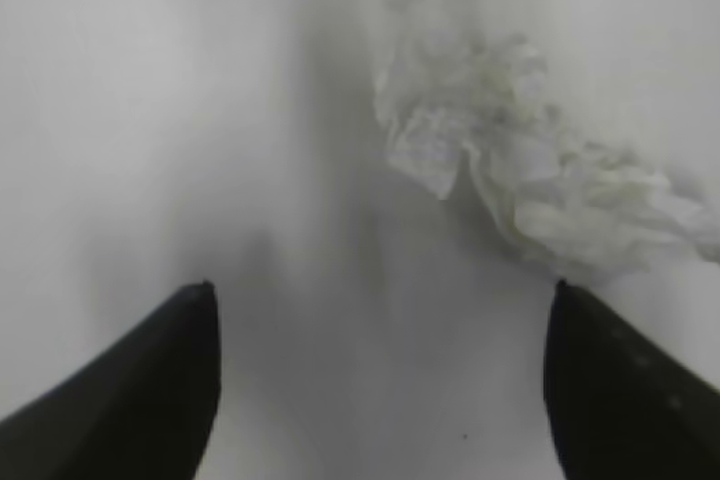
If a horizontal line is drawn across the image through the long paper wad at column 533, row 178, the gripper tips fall below it.
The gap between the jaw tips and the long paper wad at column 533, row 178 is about 0.07 meters.
